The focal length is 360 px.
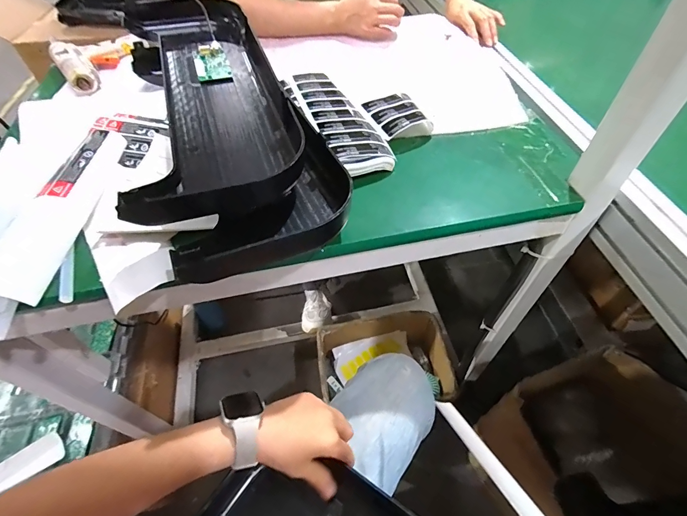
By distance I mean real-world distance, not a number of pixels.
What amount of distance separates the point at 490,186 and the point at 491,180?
0.036ft

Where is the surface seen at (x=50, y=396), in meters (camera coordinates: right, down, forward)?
(-0.424, 0.201, 0.521)

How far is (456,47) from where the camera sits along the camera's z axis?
2.123 feet

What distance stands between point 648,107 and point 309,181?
1.111 feet

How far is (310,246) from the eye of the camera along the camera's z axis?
1.155 feet

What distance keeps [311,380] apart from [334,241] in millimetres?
891

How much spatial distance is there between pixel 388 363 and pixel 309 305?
1.913 ft

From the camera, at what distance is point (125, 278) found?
1.272ft

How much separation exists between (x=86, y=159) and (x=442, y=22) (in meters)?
0.660

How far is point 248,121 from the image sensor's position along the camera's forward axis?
18.16 inches

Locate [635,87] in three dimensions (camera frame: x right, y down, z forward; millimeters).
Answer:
(273, -160, 337)

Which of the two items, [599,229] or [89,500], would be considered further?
[599,229]

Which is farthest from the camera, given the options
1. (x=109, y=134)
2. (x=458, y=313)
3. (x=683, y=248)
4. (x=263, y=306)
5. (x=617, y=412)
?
(x=263, y=306)

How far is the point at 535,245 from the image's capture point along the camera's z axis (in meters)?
0.508

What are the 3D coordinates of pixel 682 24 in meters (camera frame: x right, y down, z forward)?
(0.272, -0.187, 0.289)

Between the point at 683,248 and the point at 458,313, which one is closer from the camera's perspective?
the point at 683,248

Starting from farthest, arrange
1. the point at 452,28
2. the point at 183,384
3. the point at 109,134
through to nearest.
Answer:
the point at 183,384, the point at 452,28, the point at 109,134

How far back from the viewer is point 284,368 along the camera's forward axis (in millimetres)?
1124

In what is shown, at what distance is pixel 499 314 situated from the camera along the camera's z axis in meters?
0.669

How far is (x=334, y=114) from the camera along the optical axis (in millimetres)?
495

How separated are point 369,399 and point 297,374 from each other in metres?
0.755

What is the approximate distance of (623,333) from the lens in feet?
3.326

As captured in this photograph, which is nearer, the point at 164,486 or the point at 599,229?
the point at 164,486
